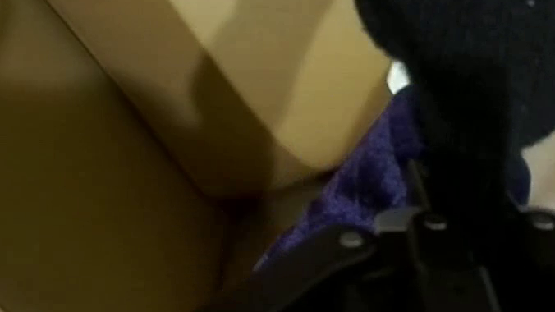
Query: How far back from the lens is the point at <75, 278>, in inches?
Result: 17.4 inches.
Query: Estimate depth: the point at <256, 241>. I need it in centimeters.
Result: Depth: 63.6 centimeters.
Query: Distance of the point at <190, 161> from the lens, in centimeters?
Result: 62.9 centimeters or so.
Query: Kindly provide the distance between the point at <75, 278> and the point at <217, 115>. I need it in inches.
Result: ~8.1 inches
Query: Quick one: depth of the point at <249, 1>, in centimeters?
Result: 50.0 centimeters, roughly.
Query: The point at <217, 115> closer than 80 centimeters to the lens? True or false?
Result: True.
